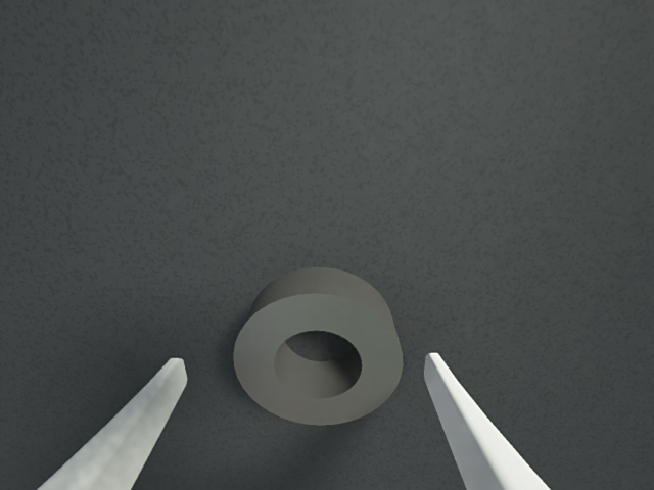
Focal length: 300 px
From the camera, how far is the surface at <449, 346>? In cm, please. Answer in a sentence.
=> The camera's distance to the surface at <449, 346> comes out to 12.6 cm.
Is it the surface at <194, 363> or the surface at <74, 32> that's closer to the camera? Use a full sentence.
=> For the surface at <194, 363> versus the surface at <74, 32>, closer to the camera is the surface at <74, 32>.
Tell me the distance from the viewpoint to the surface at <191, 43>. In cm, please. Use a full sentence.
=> The z-distance from the camera to the surface at <191, 43> is 8.7 cm.
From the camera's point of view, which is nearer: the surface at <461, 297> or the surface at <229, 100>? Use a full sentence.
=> The surface at <461, 297> and the surface at <229, 100> differ in depth, and the closer of them is the surface at <229, 100>.
